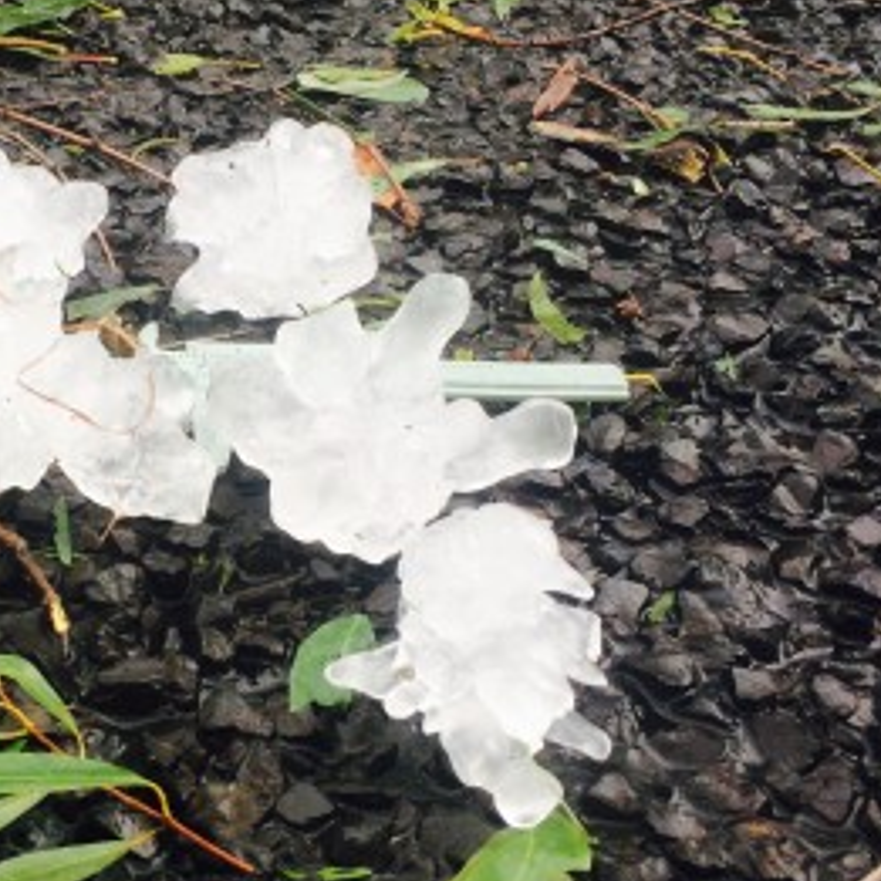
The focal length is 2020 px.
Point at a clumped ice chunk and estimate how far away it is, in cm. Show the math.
Pixel: (372, 423)
Opposite edges: (207, 416), (575, 433)
Apparent size = √((575 - 207)² + (433 - 416)²) = 368 px
Real size ≈ 6.5 cm
Depth = focal length × real size / apparent size = 2020 × 6.5 / 368 = 35.7 cm
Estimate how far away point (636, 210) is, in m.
0.466
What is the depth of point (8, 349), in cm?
37.7
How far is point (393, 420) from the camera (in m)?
0.357
